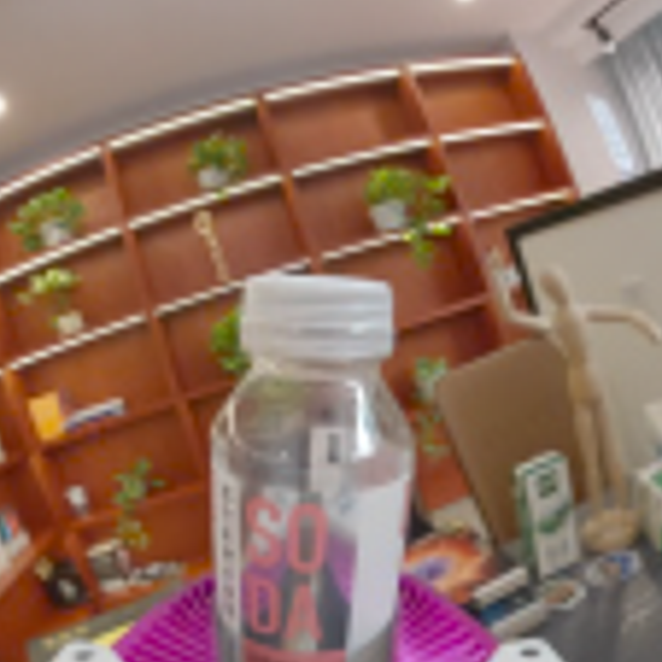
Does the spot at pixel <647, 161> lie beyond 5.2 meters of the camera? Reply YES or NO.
NO
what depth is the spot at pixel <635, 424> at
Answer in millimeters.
Somewhere near 1110 millimeters.
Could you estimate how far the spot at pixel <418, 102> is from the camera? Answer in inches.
It's about 98.3 inches away.
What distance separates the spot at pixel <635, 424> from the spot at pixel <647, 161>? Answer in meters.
roughly 2.327 meters
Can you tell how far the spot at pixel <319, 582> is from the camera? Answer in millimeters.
Estimated at 91 millimeters.
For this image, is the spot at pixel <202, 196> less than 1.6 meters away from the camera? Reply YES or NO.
NO
